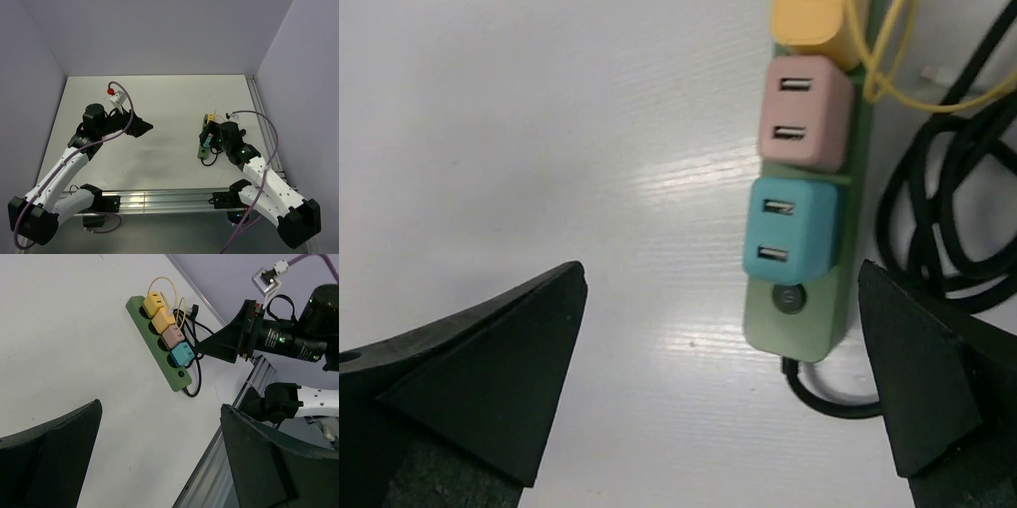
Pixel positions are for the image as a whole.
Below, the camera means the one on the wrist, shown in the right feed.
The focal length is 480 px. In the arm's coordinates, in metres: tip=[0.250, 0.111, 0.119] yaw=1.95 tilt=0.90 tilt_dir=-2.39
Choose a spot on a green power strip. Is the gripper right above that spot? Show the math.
Green power strip: at (792, 327)
Spot straight below the gripper: (762, 259)
Offset right in the picture ~ -0.004 m
Offset up in the picture ~ -0.039 m
Picture right, in the arm's axes = (cos(yaw), sin(yaw)) = (cos(1.95), sin(1.95)) = (-0.370, 0.929)
Picture up, in the arm's axes = (-sin(yaw), cos(yaw)) = (-0.929, -0.370)
Move = offset right * picture right + offset up * picture up = -0.004 * (-0.370, 0.929) + (-0.039) * (-0.929, -0.370) = (0.038, 0.011) m
Target = tip + move = (0.250, 0.111) + (0.038, 0.011) = (0.288, 0.122) m
Distance to move = sqrt(0.038**2 + 0.011**2) = 0.040 m
Lined up (within 0.02 m)? 0.040 >= 0.02, so no
